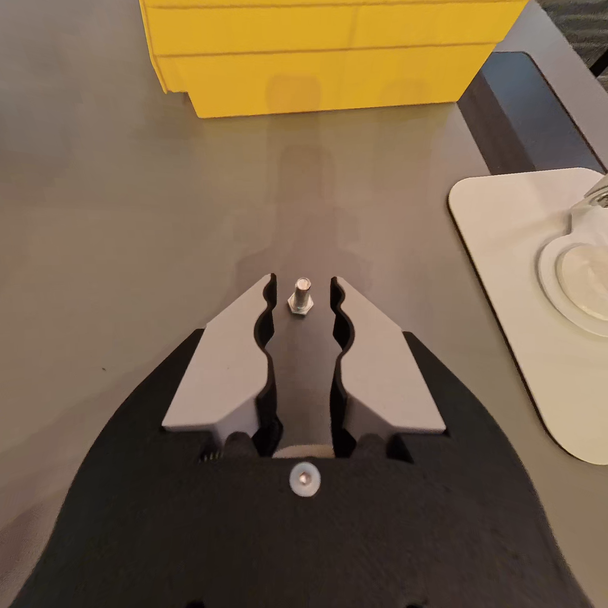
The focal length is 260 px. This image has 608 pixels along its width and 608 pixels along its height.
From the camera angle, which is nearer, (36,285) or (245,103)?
(36,285)

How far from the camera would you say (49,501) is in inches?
5.46

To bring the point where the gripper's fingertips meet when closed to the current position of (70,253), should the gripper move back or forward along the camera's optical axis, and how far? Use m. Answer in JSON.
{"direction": "forward", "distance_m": 0.035}

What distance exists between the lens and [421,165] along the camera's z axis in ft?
0.775

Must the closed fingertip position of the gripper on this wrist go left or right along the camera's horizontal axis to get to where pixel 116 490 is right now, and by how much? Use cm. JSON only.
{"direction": "left", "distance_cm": 3.8}

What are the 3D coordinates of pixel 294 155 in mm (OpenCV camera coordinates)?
(-9, -135, 231)

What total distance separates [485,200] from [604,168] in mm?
144

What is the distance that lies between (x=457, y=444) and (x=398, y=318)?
0.133 m

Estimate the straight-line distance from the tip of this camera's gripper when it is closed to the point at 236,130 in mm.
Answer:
181

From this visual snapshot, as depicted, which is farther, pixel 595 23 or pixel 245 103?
pixel 595 23

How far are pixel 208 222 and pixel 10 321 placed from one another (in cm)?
14.5

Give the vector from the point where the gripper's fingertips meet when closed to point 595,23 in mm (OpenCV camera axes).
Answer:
(2770, -2650, 2275)

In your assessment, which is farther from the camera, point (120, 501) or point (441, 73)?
point (441, 73)

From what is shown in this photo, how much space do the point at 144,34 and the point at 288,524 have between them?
43.4 centimetres

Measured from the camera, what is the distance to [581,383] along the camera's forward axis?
6.82 inches

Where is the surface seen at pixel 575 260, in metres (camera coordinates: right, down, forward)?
(0.209, -0.034, 0.197)

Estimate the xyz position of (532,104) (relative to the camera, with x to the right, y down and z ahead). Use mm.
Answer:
(245, -214, 274)

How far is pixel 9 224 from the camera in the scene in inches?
7.56

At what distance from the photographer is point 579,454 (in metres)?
0.158

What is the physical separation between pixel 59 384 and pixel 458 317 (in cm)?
27.0

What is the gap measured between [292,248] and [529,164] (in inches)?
9.72

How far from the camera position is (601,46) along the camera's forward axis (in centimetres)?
231.1

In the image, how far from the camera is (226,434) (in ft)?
0.209

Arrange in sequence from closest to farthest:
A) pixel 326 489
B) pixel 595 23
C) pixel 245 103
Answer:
pixel 326 489
pixel 245 103
pixel 595 23

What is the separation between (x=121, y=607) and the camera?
0.118 feet

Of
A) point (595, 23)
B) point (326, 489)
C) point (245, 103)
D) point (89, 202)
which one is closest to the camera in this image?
point (326, 489)

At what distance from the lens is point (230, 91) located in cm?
21.9
